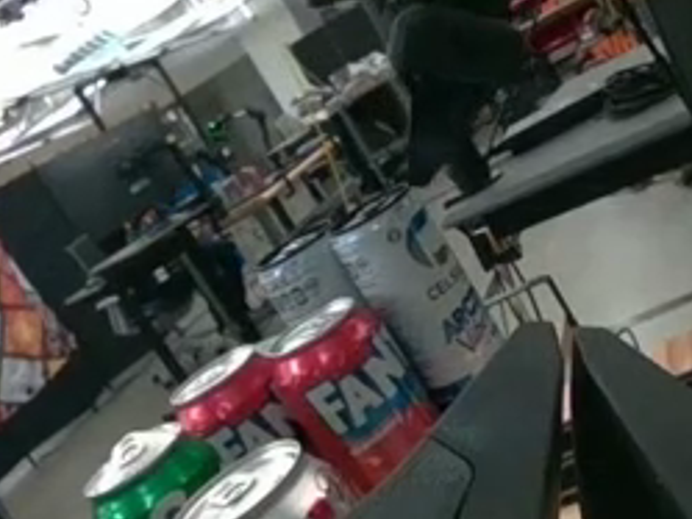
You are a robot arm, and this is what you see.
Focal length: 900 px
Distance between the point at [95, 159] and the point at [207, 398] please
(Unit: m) 4.009 metres
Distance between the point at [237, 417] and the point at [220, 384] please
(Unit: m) 0.022 metres
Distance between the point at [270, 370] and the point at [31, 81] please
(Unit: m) 4.906 metres
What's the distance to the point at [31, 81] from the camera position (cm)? 501.7 centimetres
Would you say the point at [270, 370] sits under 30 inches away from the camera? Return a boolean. true
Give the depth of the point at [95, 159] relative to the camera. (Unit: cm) 433.9 centimetres
